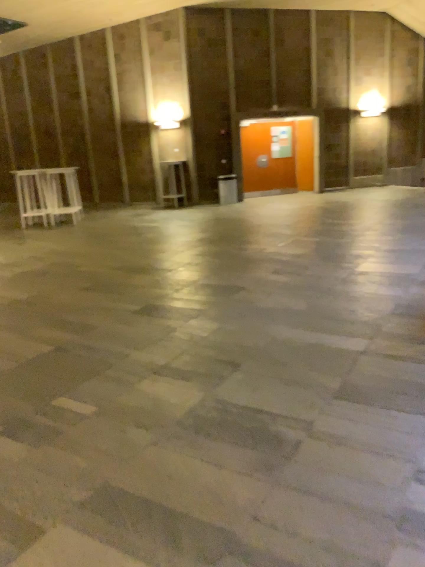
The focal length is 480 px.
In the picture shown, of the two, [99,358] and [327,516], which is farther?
[99,358]

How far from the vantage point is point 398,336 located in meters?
3.15

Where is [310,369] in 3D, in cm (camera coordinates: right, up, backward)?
(57, -53, -273)

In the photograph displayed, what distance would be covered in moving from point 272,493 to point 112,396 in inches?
44.9

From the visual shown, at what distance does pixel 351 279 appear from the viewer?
4570 mm

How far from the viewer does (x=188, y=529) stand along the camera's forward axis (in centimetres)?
161

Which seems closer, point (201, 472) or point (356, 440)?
point (201, 472)

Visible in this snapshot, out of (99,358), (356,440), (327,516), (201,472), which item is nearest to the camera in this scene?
(327,516)

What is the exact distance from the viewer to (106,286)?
4742 mm

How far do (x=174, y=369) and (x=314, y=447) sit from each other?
1091 mm

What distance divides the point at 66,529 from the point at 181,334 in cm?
189

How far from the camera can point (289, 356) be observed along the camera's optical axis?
2.94 m

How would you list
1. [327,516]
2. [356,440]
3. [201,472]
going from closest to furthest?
[327,516]
[201,472]
[356,440]

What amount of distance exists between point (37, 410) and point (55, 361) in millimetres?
650

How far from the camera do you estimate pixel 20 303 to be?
14.4ft

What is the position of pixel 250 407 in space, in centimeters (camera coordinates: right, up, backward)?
(19, -65, -238)

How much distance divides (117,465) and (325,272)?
3.37 metres

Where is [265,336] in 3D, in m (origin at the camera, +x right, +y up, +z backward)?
(0.38, -0.42, -3.33)

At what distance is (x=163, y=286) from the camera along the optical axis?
4.69 m

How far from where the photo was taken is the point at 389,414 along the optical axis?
7.33 ft

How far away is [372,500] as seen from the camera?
5.48 ft

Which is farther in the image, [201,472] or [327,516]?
[201,472]

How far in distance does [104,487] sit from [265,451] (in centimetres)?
67
